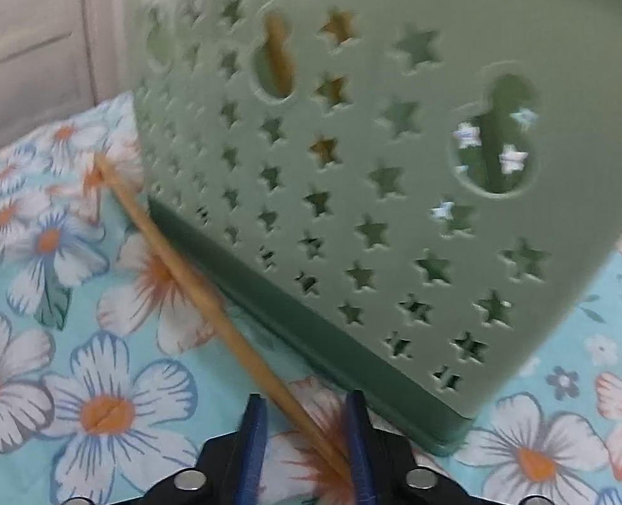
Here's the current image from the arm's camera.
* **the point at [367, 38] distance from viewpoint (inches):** 2.8
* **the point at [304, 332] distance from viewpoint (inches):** 5.1
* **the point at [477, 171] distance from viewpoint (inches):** 2.7
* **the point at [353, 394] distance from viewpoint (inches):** 4.4
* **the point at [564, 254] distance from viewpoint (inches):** 2.5
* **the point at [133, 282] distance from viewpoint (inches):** 5.8
